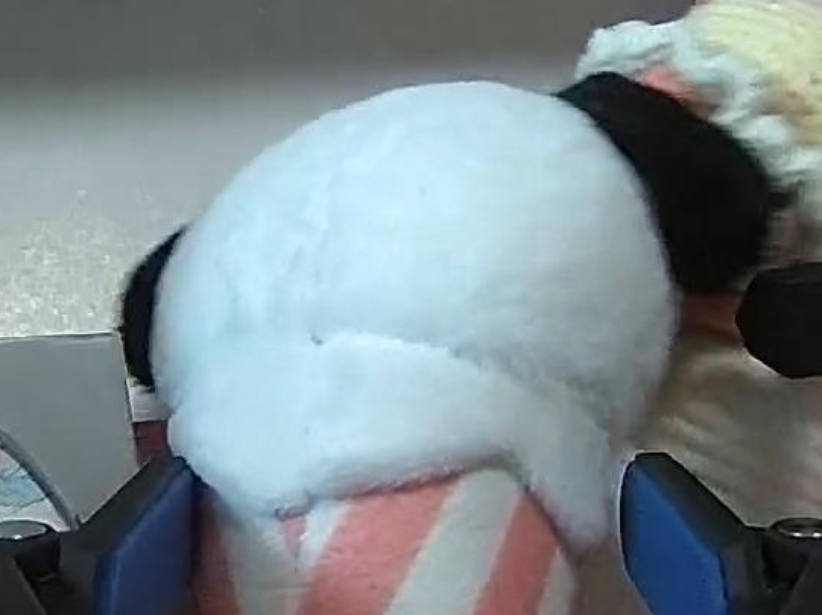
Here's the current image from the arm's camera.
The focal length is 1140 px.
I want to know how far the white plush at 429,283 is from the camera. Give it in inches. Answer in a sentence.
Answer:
The distance between the lens and the white plush at 429,283 is 5.8 inches.
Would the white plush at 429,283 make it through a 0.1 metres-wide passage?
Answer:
Yes.
